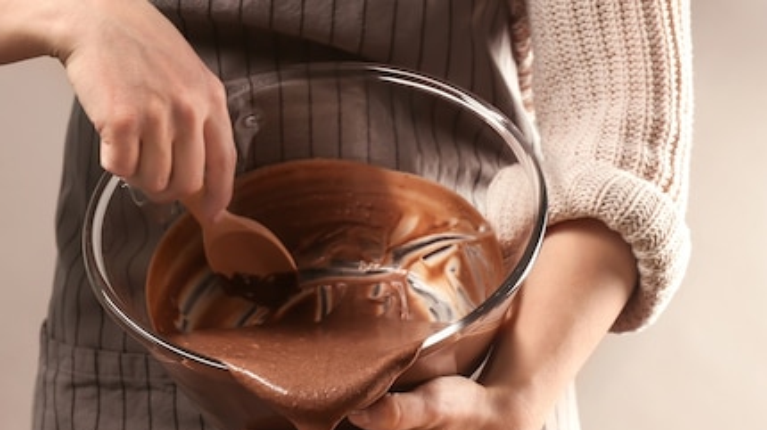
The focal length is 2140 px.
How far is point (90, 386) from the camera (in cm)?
130.1
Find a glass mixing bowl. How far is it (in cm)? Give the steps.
Position in the image: (336, 138)
Edges: (97, 291), (532, 148)
Size in the image = sqrt((532 - 97)^2 + (291 - 148)^2) = 458 px
True size ≈ 23.4 cm
Distance = focal length * true size / size in the image = 2140 * 23.4 / 458 = 109.3 cm
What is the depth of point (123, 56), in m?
1.035
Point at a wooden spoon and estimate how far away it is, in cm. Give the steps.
Position in the image: (247, 256)
Edges: (184, 198), (289, 295)
Size in the image = sqrt((289 - 184)^2 + (295 - 198)^2) = 143 px
True size ≈ 7.3 cm
Distance = focal length * true size / size in the image = 2140 * 7.3 / 143 = 109.2 cm
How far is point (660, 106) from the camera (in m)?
1.206
